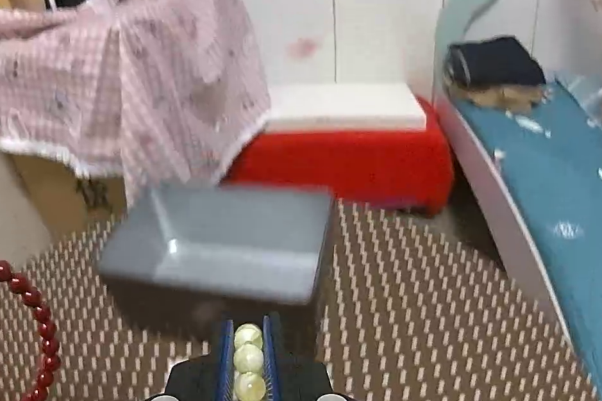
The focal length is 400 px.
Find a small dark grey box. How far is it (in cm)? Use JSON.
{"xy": [193, 258], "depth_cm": 33.1}
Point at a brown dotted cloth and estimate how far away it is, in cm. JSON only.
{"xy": [428, 334], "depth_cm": 24.5}
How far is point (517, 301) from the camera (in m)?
0.247
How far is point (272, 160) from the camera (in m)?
1.240
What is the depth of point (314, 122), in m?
1.188
